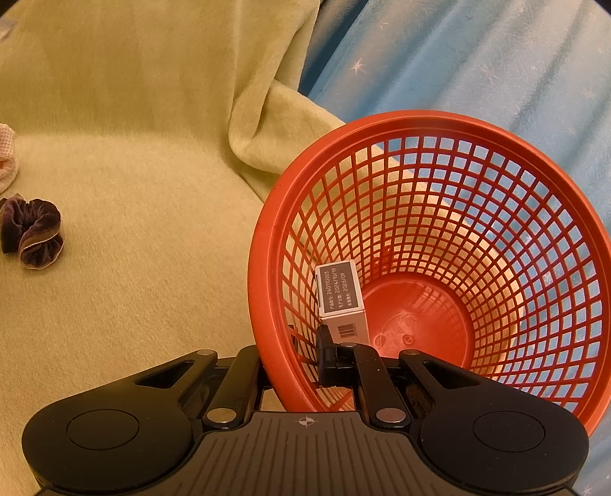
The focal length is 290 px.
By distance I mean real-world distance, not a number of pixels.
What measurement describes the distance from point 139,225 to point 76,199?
90 mm

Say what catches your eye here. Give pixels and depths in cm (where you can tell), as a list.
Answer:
- yellow-green fleece cover (133,266): 24.1 cm
- small white carton (341,301)
- dark purple scrunchie (33,236)
- blue star-print curtain (480,54): 36.7 cm

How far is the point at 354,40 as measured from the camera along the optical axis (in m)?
0.471

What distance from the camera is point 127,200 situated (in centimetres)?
29.4

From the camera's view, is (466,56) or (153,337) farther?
(466,56)

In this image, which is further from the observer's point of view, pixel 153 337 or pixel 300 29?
pixel 300 29

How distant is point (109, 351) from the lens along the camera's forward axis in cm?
16.9

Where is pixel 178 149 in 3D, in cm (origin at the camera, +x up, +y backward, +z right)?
(14.2, -36.2, -18.4)

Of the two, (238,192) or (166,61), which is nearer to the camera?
(166,61)

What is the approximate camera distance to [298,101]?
0.408 meters

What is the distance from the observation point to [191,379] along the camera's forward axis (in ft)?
0.211

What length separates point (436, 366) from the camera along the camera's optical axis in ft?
0.240

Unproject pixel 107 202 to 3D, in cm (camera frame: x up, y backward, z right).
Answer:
(5.4, -27.1, -23.4)

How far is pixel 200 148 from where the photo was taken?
0.387m

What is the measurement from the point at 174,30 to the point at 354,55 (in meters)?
0.391

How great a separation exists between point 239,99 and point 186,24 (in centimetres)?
14.7

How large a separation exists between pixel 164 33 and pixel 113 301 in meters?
0.293

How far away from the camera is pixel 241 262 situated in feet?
1.130
